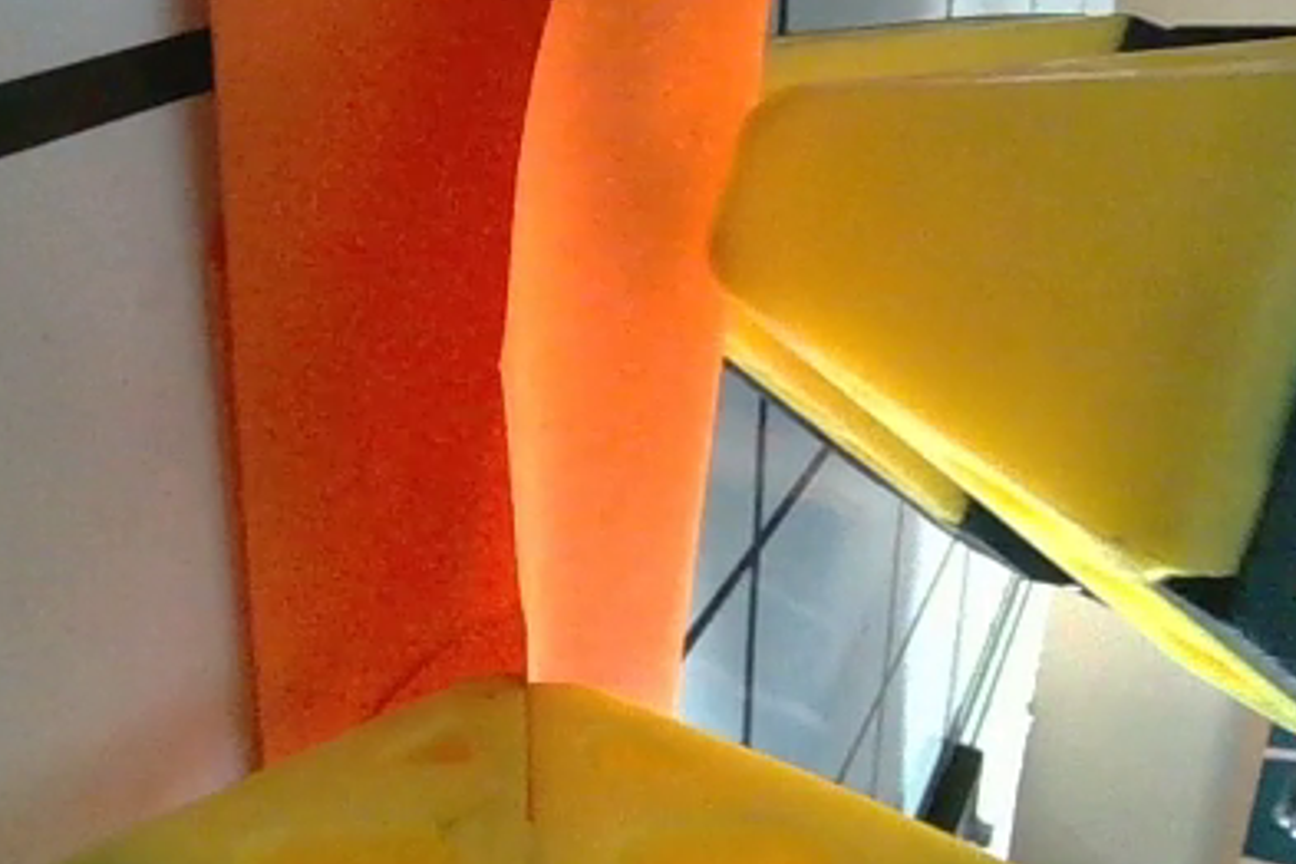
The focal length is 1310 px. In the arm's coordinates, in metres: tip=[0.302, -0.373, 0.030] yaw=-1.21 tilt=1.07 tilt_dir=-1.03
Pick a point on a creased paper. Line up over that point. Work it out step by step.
Creased paper: at (403, 136)
Going straight down, the gripper lands at: (319, 680)
Gap right in the image ≈ 0.009 m
Gap up in the image ≈ 0.041 m
Image right, in the arm's axes = (cos(yaw), sin(yaw)) = (cos(-1.21), sin(-1.21)) = (0.353, -0.936)
Image up, in the arm's axes = (-sin(yaw), cos(yaw)) = (0.936, 0.353)
Move = gap right · image right + gap up · image up = 0.009 · (0.353, -0.936) + 0.041 · (0.936, 0.353) = (0.042, 0.006) m
New position = tip + move = (0.302, -0.373) + (0.042, 0.006) = (0.344, -0.367) m
Length of the move = √(0.042² + 0.006²) = 0.042 m
Already lined up (within 0.02 m)? 0.042 ≥ 0.02, so no
